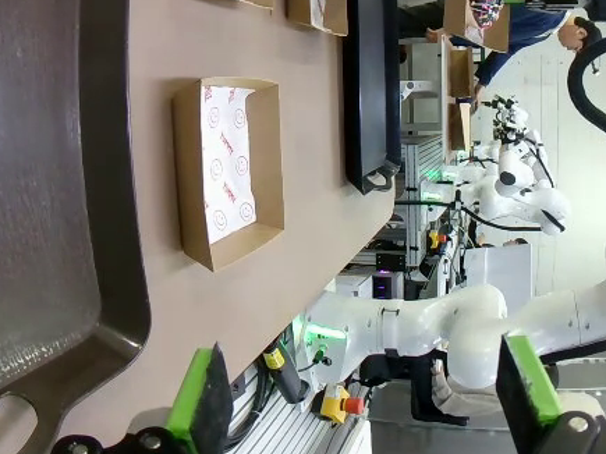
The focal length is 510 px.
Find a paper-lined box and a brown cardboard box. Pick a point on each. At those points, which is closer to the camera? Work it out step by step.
Paper-lined box: at (227, 149), depth: about 43.2 cm
Brown cardboard box: at (457, 13), depth: about 52.7 cm
Compare the depths: 43.2 < 52.7
Answer: paper-lined box
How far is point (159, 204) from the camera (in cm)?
34.9
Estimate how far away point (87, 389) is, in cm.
23.4
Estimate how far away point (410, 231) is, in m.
2.449
